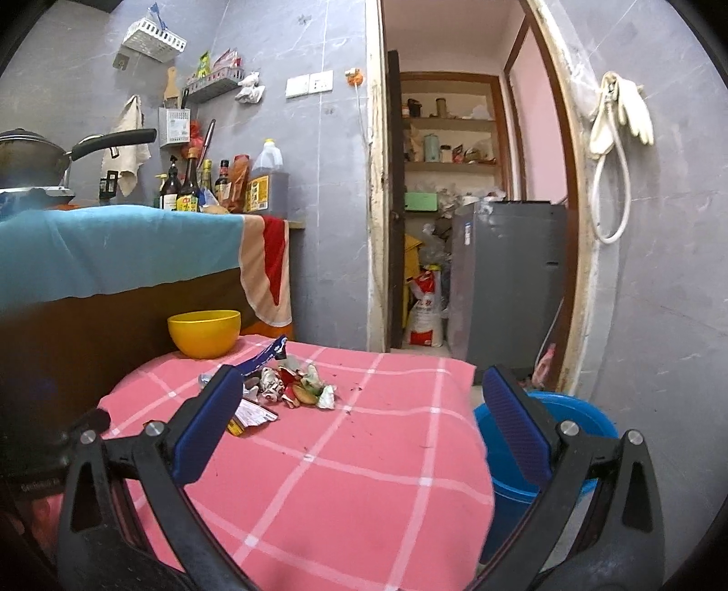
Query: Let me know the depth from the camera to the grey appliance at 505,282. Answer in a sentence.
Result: The z-distance from the camera to the grey appliance at 505,282 is 107.8 centimetres.
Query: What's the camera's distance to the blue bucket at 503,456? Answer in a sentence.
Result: The blue bucket at 503,456 has a depth from the camera of 42.6 centimetres.
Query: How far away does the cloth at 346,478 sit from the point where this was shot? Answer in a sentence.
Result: Measured from the camera, the cloth at 346,478 is 19.3 centimetres away.
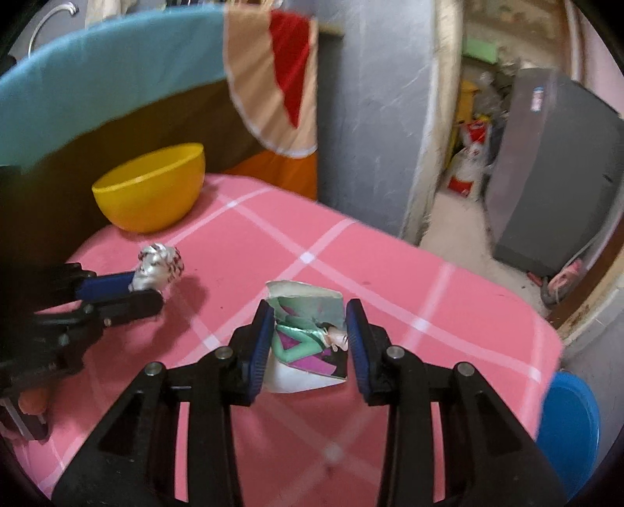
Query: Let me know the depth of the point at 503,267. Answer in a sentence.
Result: The z-distance from the camera to the point at 503,267 is 78.5 centimetres.
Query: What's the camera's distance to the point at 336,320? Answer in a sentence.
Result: The point at 336,320 has a depth from the camera of 11.8 centimetres.
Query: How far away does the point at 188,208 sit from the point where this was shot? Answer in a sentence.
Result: Measured from the camera, the point at 188,208 is 22.8 centimetres away.
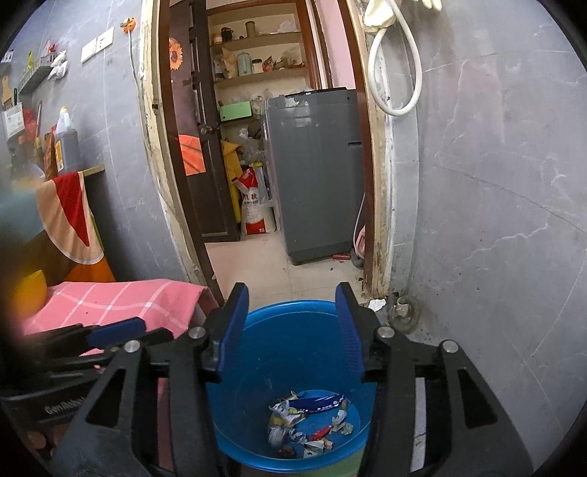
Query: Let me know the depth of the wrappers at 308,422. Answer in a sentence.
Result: The z-distance from the camera to the wrappers at 308,422 is 34.2 centimetres.
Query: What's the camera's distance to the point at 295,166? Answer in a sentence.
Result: The point at 295,166 has a depth from the camera of 97.8 centimetres.
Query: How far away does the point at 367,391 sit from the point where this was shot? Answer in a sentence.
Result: Measured from the camera, the point at 367,391 is 30.7 centimetres away.
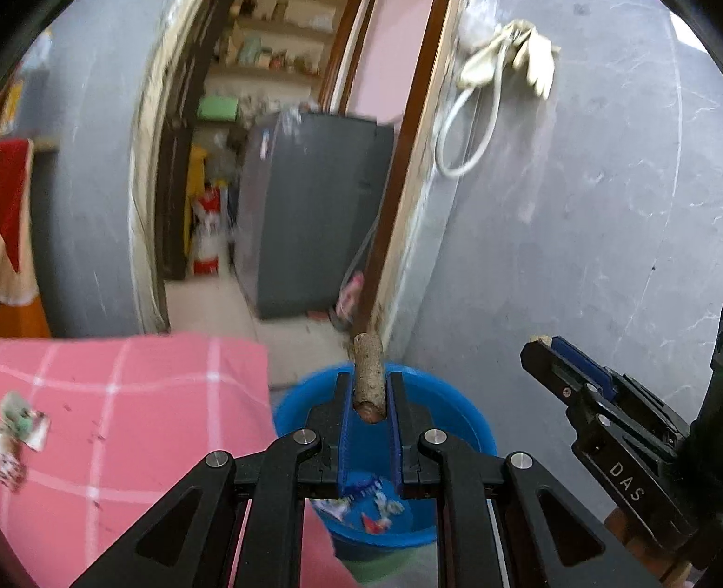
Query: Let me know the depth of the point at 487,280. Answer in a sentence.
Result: The z-distance from the camera to the point at 487,280 is 71.2 centimetres.
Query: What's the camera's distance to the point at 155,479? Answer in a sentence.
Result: The point at 155,479 has a depth from the camera of 11.8 centimetres.
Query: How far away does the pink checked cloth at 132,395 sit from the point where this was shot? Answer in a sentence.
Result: Measured from the camera, the pink checked cloth at 132,395 is 17.1 centimetres away.
